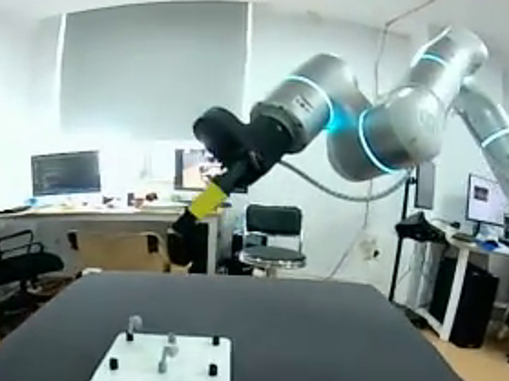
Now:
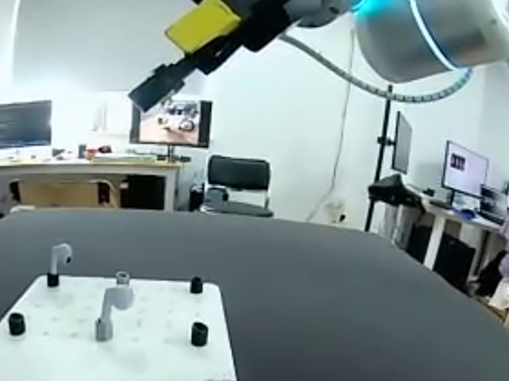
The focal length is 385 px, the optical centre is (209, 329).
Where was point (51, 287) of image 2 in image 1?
[129, 341]
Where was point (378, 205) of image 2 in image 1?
[406, 241]
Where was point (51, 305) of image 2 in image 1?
[131, 352]
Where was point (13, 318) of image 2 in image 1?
[111, 360]
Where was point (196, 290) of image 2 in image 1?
[215, 343]
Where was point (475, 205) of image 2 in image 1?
[499, 234]
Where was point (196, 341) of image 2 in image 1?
[211, 374]
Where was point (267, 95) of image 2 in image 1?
hidden
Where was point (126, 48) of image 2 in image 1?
[169, 95]
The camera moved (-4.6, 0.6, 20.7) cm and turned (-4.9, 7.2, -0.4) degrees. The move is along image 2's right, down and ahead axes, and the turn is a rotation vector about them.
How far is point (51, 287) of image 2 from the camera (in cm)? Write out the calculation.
In image 1: (129, 341)
Lens distortion: too large to triangulate
Depth by eye ≈ 30.2 cm
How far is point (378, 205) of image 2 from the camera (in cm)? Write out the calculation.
In image 1: (406, 241)
Lens distortion: too large to triangulate
Depth by eye ≈ 256.2 cm
